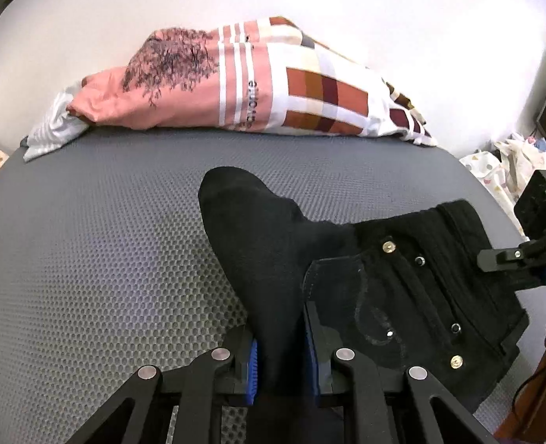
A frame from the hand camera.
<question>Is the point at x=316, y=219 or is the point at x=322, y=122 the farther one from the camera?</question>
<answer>the point at x=322, y=122</answer>
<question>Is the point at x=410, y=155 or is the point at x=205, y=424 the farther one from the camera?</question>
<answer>the point at x=410, y=155</answer>
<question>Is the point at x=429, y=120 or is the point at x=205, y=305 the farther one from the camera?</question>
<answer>the point at x=429, y=120</answer>
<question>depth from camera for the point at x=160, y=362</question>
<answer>12.8 centimeters</answer>
